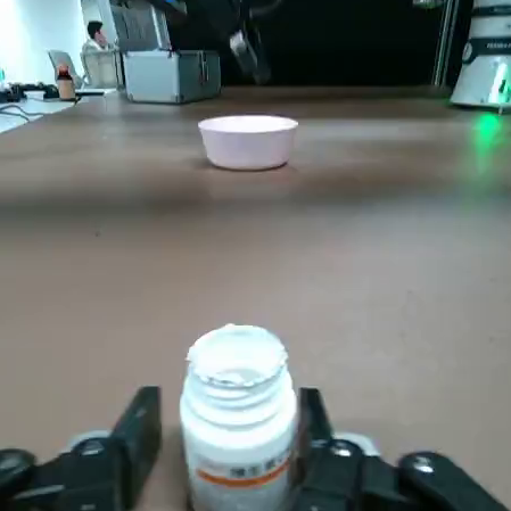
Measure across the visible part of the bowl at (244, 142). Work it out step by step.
Actual size ≈ 10.4 cm
Edge pixels: (204, 142), (293, 142)
Size in the image = 293 - 204 = 89 px
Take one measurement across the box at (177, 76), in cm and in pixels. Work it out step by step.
Actual size ≈ 26.9 cm
Edge pixels: (125, 76), (220, 76)
Size in the image = 220 - 125 = 95 px
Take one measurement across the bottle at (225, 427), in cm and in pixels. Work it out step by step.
Actual size ≈ 3.1 cm
Edge pixels: (182, 427), (296, 427)
Size in the image = 296 - 182 = 114 px
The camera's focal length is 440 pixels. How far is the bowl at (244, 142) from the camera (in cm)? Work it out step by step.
Depth = focal length * actual size / size in the image = 440 * 10.4 / 89 = 51.4 cm
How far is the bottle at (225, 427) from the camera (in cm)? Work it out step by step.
Depth = focal length * actual size / size in the image = 440 * 3.1 / 114 = 12.0 cm
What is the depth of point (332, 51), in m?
1.61
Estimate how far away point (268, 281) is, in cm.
27.5
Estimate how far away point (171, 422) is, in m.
0.17
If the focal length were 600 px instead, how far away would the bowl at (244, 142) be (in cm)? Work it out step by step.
Depth = focal length * actual size / size in the image = 600 * 10.4 / 89 = 70.1 cm
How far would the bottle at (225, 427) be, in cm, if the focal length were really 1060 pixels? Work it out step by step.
Depth = focal length * actual size / size in the image = 1060 * 3.1 / 114 = 28.8 cm
